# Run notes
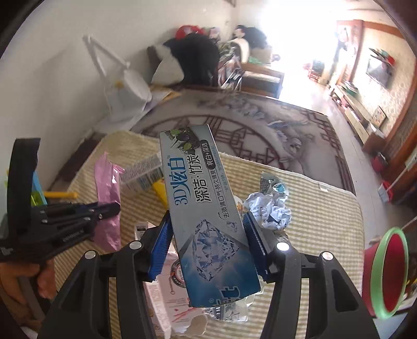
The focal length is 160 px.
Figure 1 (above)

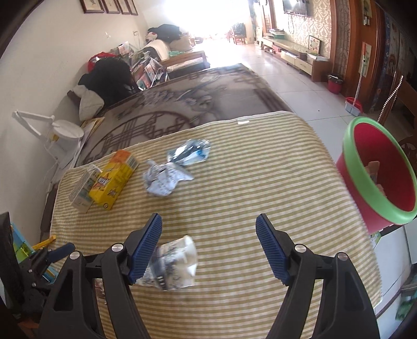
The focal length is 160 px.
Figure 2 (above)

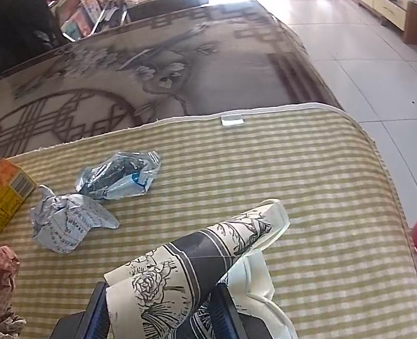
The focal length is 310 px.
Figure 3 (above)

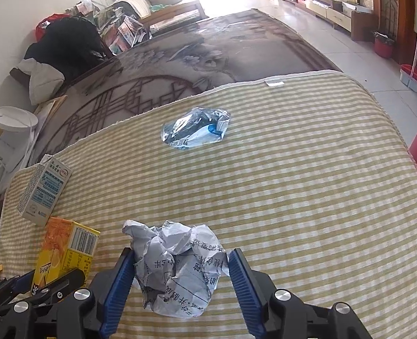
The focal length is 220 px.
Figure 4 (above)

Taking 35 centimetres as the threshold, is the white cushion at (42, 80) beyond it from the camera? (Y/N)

Y

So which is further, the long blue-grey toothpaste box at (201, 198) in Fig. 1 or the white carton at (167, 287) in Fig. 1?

The white carton

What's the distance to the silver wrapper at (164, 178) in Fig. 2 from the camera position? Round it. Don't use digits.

Twenty-four centimetres

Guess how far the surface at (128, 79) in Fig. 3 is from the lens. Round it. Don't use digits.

Forty-six centimetres

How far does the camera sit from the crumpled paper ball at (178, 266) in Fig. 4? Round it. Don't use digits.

Eleven centimetres

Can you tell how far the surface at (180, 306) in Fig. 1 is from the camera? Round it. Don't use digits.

Fourteen centimetres

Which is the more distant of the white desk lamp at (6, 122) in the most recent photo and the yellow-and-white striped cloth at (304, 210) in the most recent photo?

The white desk lamp

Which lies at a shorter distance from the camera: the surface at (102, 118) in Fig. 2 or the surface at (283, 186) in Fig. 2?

The surface at (283, 186) in Fig. 2

